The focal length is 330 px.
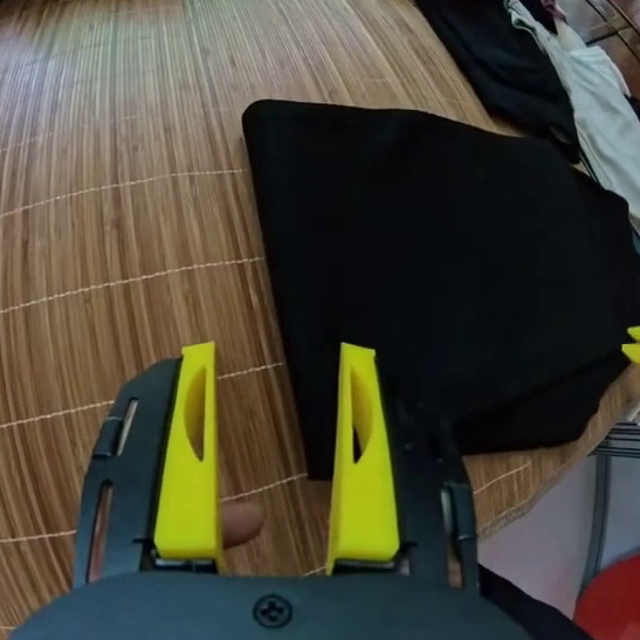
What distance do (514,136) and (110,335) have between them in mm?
540

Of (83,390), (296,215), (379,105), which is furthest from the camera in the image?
(379,105)

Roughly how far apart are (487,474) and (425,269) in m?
0.180

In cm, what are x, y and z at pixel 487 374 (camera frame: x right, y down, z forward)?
(13.4, 4.0, 24.4)

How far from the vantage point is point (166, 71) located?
0.222 m

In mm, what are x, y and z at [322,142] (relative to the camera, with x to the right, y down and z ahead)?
(5, -132, 229)

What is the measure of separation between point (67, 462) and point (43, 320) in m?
0.088

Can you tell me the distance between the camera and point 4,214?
154 mm

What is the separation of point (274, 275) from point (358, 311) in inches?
2.29

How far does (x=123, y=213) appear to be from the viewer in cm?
18.6

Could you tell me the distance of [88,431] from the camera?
151 millimetres

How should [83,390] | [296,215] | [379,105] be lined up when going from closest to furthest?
[83,390] → [296,215] → [379,105]

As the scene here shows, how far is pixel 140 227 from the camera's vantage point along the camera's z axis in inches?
7.44

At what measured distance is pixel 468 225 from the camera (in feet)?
0.866

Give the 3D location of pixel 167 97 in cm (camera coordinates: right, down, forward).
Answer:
(-11.5, -18.4, 21.6)

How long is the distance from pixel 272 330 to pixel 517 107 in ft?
1.643

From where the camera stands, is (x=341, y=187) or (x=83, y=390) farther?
(x=341, y=187)

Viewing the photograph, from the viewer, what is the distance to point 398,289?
226mm

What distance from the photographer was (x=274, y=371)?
20.2 centimetres

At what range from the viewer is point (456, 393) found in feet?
0.749

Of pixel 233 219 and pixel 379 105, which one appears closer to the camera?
pixel 233 219

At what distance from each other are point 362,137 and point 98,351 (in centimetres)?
24.7

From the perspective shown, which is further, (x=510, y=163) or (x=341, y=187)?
(x=510, y=163)
